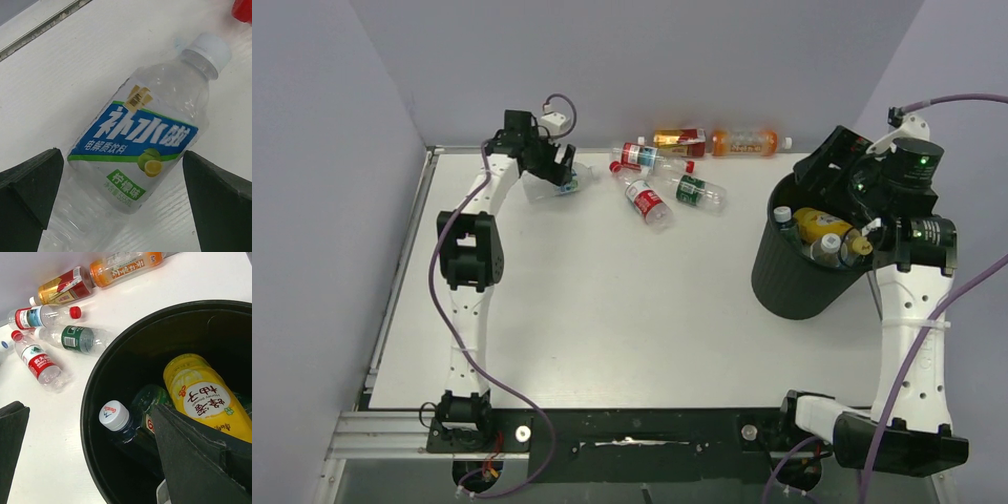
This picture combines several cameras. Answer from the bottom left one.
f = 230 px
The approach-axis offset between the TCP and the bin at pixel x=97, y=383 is 3 in.
